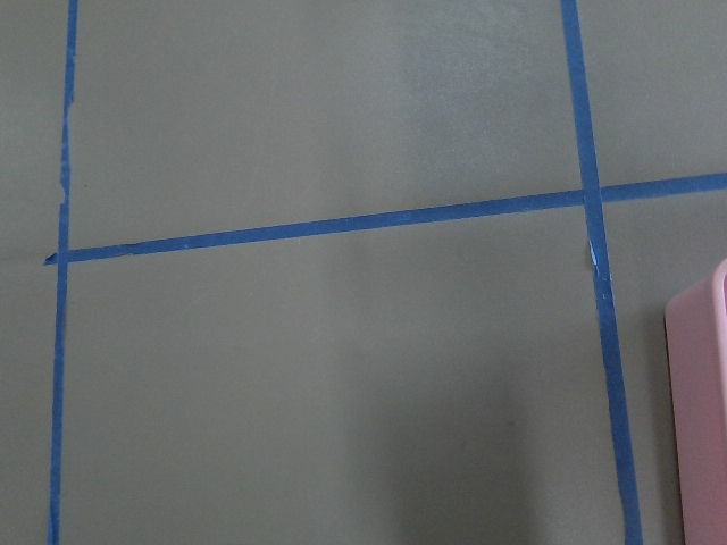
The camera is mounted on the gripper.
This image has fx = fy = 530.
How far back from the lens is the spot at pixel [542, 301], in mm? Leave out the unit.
332
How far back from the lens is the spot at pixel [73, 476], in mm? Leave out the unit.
398
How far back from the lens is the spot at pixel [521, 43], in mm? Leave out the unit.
357
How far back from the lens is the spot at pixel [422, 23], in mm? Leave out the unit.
377
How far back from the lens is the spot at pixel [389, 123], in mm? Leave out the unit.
373
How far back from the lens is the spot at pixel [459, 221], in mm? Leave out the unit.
352
